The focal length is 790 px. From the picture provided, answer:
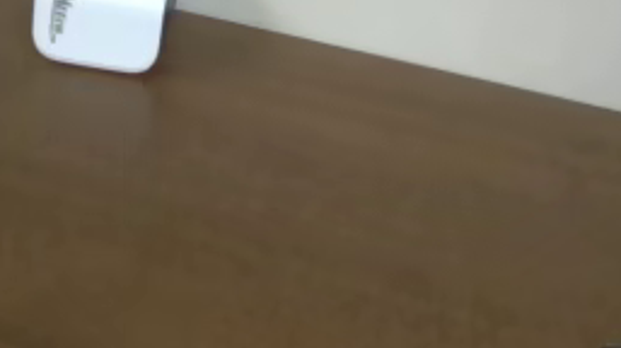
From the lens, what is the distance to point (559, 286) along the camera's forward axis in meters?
0.43

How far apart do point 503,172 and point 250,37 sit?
0.23 meters

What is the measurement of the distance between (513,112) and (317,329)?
0.965 feet

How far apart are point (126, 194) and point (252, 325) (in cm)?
11.0

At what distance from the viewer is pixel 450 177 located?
49.9 cm

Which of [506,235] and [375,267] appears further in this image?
[506,235]

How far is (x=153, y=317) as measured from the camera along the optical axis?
1.146ft

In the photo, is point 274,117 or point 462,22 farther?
point 462,22

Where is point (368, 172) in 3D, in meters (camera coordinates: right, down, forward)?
(0.033, -0.002, 0.487)

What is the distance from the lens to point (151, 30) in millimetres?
519

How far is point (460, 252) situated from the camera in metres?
0.44

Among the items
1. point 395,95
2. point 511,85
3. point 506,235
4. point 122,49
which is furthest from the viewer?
point 511,85

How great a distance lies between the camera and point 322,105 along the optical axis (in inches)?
21.63

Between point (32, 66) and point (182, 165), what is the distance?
5.95 inches

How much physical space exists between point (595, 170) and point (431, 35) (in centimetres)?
16.2

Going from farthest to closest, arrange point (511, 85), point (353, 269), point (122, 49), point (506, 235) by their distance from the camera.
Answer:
point (511, 85)
point (122, 49)
point (506, 235)
point (353, 269)

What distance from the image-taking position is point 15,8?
1.960ft

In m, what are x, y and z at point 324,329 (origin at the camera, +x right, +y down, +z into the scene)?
(0.005, 0.069, 0.366)

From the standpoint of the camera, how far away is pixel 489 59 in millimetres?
628

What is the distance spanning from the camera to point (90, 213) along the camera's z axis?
15.76 inches

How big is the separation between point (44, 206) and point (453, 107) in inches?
12.13

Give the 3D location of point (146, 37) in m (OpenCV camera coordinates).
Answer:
(-0.112, -0.093, 0.521)
